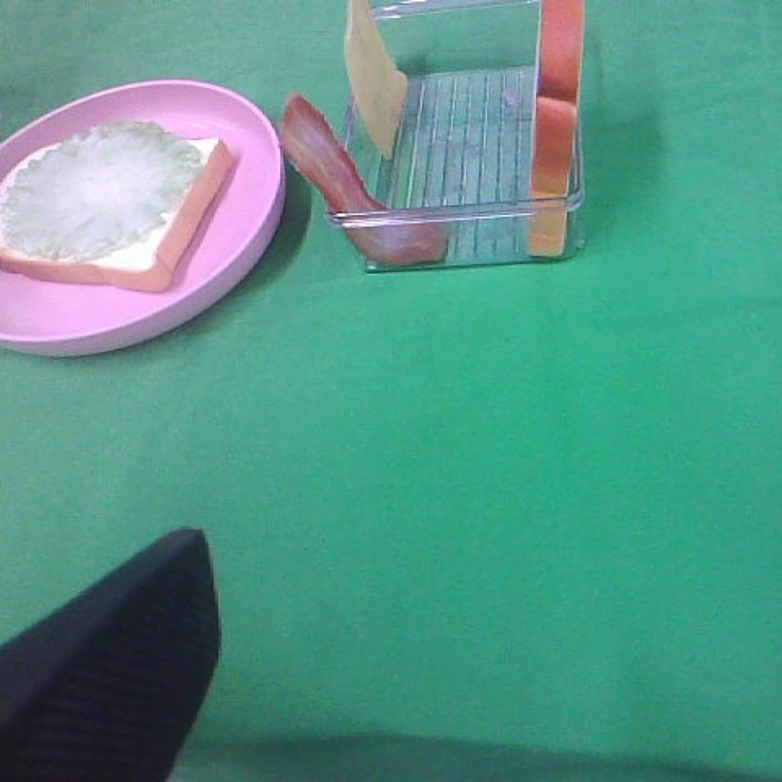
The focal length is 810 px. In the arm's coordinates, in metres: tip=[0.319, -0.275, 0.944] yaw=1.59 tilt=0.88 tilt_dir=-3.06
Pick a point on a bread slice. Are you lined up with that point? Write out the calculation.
Bread slice: pixel (144, 264)
Spot straight below the gripper: (522, 726)
Offset right in the image ~ -0.197 m
Offset up in the image ~ 0.228 m
Image right, in the arm's axes = (cos(yaw), sin(yaw)) = (cos(1.59), sin(1.59)) = (-0.019, 1.000)
Image up, in the arm's axes = (-sin(yaw), cos(yaw)) = (-1.000, -0.019)
Move = offset right * image right + offset up * image up = -0.197 * (-0.019, 1.000) + 0.228 * (-1.000, -0.019) = (-0.224, -0.201) m
Target = tip + move = (0.319, -0.275) + (-0.224, -0.201) = (0.095, -0.476) m
Distance to move = sqrt((-0.224)**2 + (-0.201)**2) = 0.301 m
Lined up (within 0.02 m)? 0.301 >= 0.02, so no
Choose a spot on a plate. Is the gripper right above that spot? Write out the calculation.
Plate: pixel (31, 316)
Spot straight below the gripper: (522, 726)
Offset right in the image ~ -0.263 m
Offset up in the image ~ 0.209 m
Image right, in the arm's axes = (cos(yaw), sin(yaw)) = (cos(1.59), sin(1.59)) = (-0.019, 1.000)
Image up, in the arm's axes = (-sin(yaw), cos(yaw)) = (-1.000, -0.019)
Move = offset right * image right + offset up * image up = -0.263 * (-0.019, 1.000) + 0.209 * (-1.000, -0.019) = (-0.204, -0.267) m
Target = tip + move = (0.319, -0.275) + (-0.204, -0.267) = (0.115, -0.542) m
Distance to move = sqrt((-0.204)**2 + (-0.267)**2) = 0.336 m
Lined up (within 0.02 m)? 0.336 >= 0.02, so no
